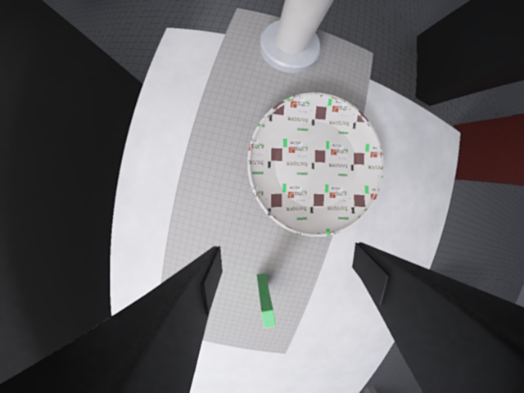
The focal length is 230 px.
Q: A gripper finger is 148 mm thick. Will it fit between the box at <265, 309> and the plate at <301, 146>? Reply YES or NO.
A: NO.
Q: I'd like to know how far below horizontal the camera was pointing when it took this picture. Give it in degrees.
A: 82
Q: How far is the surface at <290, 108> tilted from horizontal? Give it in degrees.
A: 28
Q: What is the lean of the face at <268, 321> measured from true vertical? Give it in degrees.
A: 90
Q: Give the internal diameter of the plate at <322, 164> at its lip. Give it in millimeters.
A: 192
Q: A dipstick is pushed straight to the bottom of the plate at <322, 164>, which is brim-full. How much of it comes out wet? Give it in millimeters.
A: 18
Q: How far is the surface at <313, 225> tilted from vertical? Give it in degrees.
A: 63
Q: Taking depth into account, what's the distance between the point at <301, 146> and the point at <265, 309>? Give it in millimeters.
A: 215
